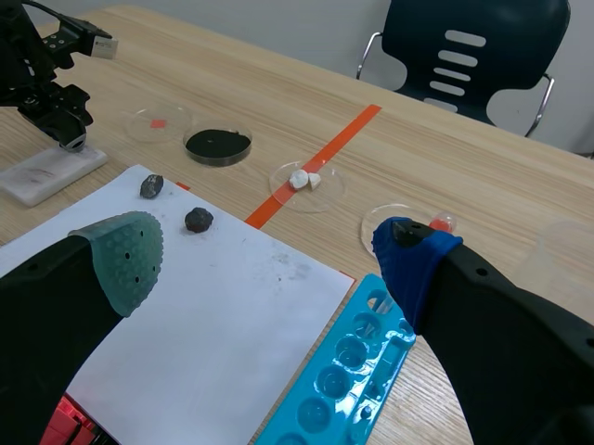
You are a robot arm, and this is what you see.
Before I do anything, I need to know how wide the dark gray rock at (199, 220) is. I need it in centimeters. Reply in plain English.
About 2.5 cm.
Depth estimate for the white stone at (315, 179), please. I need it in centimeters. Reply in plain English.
42.8 cm.
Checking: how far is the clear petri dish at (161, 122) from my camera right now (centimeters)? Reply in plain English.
50.3 cm or so.
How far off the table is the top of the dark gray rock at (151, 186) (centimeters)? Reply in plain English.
It reaches 1.9 cm.
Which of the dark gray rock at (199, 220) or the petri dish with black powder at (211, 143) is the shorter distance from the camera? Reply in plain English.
The dark gray rock is closest.
